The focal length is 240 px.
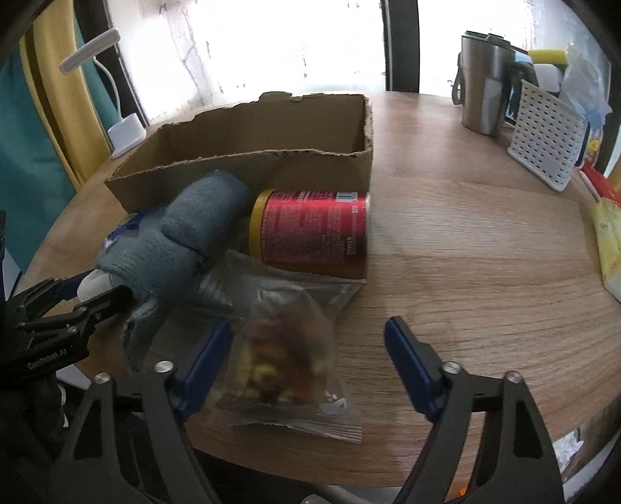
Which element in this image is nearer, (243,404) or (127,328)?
(127,328)

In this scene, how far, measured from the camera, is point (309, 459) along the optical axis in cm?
9.2

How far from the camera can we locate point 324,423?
0.324 feet

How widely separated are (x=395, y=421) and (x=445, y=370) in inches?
2.30

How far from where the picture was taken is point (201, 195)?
0.126m

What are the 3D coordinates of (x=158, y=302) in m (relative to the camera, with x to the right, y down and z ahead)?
(-0.074, 0.024, 0.102)

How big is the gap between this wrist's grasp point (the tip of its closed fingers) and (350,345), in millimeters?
28

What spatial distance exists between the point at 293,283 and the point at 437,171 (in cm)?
20.0

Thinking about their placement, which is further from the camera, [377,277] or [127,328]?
[377,277]

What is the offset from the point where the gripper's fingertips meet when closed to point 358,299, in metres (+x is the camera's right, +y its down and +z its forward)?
(0.030, -0.008, 0.017)

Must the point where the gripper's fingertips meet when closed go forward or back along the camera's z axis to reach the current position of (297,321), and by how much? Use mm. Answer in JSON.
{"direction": "back", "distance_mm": 24}

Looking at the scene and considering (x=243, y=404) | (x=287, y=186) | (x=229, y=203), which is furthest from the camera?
(x=287, y=186)

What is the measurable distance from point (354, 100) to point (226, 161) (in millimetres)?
143

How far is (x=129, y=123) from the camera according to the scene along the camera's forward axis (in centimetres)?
41.2

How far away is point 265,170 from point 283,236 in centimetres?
5.1

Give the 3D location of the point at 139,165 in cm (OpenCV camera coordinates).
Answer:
(-20.3, -10.7, 22.2)

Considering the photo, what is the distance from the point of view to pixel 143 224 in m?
0.144

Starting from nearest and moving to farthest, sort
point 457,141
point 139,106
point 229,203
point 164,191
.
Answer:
point 229,203
point 164,191
point 457,141
point 139,106

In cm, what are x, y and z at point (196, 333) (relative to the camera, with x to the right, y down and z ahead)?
(-7.5, 5.4, 14.5)

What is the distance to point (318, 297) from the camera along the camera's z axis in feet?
0.376

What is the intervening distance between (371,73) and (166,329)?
62.4cm

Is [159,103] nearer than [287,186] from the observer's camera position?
No

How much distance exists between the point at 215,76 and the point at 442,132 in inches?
22.28

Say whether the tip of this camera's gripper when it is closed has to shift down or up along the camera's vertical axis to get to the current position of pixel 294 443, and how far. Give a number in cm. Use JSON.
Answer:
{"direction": "down", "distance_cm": 6.4}

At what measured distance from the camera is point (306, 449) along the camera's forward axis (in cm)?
9.6

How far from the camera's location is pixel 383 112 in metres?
0.326

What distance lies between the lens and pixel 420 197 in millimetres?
193
